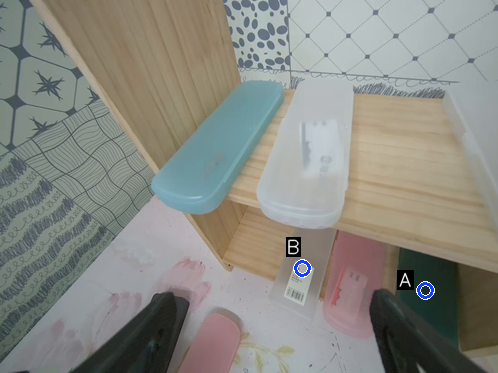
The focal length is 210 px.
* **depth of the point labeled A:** 300 mm
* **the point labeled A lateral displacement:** right by 220 mm
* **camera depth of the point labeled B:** 340 mm
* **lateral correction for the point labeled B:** right
